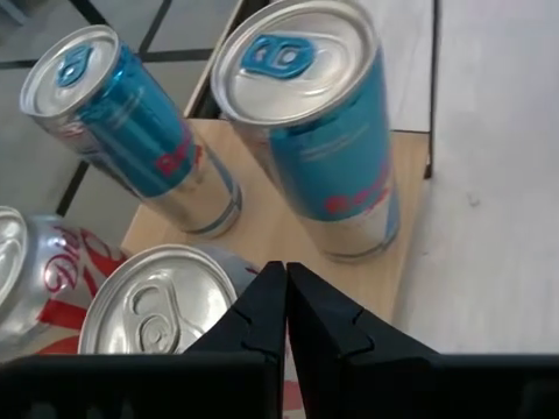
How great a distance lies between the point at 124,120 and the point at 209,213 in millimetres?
83

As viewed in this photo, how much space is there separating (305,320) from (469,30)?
323mm

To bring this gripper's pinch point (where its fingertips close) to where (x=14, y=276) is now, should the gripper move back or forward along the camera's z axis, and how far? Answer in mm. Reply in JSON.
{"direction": "forward", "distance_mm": 20}

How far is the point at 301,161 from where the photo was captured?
0.412 ft

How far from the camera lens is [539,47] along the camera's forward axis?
289 millimetres

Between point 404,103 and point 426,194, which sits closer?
point 426,194

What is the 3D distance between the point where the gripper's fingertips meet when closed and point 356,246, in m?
0.102

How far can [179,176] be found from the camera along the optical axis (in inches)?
7.49

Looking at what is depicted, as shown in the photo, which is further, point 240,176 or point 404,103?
point 404,103

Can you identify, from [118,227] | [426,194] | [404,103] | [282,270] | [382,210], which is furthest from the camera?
[118,227]

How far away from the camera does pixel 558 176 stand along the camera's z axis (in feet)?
0.810

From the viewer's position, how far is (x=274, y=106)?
109mm

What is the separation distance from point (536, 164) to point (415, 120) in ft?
0.276

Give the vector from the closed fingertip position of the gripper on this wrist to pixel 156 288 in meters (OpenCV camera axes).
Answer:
(-0.038, 0.003, 0.001)

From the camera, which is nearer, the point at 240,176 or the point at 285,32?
the point at 285,32

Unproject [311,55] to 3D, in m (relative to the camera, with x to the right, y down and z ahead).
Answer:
(0.009, -0.044, 0.109)

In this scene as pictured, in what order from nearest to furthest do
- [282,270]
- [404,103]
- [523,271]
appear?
[282,270], [523,271], [404,103]

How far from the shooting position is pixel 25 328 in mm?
130

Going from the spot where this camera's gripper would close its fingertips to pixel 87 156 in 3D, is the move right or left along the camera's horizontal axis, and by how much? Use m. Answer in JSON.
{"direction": "left", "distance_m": 0.089}

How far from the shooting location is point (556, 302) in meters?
0.219

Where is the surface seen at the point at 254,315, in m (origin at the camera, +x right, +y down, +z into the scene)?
(-0.005, 0.020, 0.071)

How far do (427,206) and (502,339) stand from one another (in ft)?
0.297

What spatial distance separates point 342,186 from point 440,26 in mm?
255

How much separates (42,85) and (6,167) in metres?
2.195

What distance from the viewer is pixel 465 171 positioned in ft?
0.876

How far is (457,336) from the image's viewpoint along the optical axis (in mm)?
226

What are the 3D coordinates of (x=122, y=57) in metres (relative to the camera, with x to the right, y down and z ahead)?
(-0.065, -0.063, 0.151)
